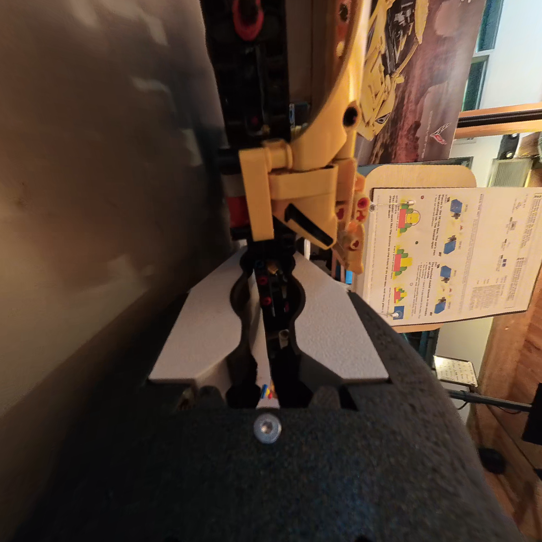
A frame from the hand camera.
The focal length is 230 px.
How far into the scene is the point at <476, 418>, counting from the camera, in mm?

3737 mm

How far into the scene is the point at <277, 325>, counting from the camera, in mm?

134 mm

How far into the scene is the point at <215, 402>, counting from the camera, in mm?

57 mm

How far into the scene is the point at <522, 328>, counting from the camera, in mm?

3256 mm

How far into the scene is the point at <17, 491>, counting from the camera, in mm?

61 mm

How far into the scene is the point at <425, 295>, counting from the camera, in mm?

485 mm

